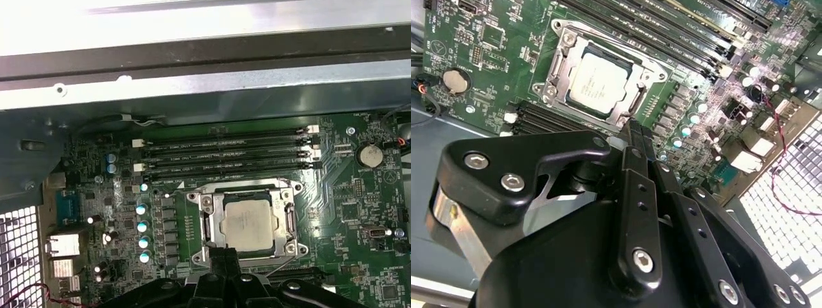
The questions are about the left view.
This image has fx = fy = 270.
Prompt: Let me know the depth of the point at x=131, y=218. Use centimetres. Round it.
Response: 24 cm.

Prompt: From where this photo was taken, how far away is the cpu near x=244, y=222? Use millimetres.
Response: It's 234 mm away.

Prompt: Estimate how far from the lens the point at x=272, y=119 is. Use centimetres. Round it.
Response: The camera is 24 cm from the point at x=272, y=119.

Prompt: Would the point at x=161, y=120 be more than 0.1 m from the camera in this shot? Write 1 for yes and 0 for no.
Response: 1

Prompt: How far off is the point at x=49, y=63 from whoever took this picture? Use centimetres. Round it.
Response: The depth is 9 cm.

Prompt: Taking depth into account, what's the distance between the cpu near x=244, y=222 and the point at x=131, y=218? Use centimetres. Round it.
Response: Roughly 10 cm in a straight line.

